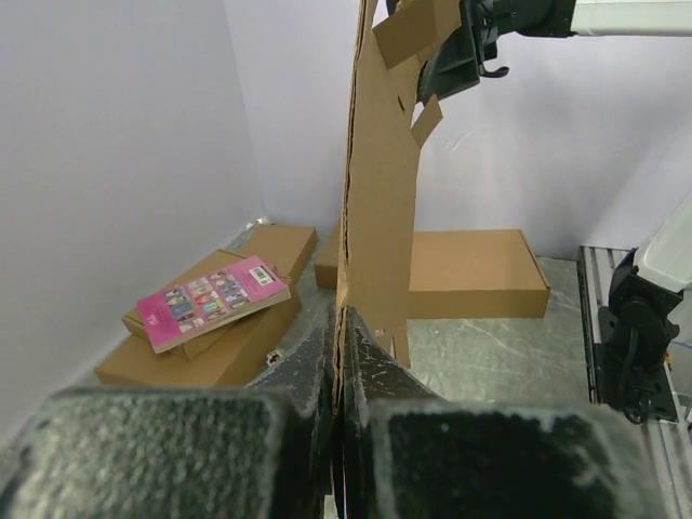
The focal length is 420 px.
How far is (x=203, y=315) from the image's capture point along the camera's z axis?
589 mm

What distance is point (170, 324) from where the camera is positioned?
577 mm

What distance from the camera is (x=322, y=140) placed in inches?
35.55

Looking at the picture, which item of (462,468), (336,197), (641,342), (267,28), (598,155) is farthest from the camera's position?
(336,197)

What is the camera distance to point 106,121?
640 mm

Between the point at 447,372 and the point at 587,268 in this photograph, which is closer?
the point at 447,372

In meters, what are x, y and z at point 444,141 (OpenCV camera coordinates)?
(0.192, -0.232, 0.810)

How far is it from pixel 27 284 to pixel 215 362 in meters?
0.282

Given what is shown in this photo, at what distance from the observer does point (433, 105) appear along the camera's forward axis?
1.326 ft

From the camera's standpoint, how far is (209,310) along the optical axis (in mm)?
597

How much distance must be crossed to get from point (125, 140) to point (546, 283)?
2.292 feet

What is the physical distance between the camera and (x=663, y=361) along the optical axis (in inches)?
21.25

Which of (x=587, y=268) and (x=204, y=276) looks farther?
(x=587, y=268)

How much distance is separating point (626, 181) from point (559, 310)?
27.2 cm

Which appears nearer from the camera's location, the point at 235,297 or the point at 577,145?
the point at 235,297

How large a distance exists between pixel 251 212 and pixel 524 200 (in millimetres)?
604

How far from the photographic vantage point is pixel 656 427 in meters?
0.498

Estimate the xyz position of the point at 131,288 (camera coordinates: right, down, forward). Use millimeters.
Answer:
(-372, 45, 733)

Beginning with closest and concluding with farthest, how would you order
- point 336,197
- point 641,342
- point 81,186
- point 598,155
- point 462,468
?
point 462,468 < point 641,342 < point 81,186 < point 598,155 < point 336,197

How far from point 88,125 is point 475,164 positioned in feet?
2.161

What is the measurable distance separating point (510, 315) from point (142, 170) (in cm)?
65.6

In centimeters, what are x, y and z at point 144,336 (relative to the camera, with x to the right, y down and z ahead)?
(-28.9, 10.7, 60.6)

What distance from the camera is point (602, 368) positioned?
574mm
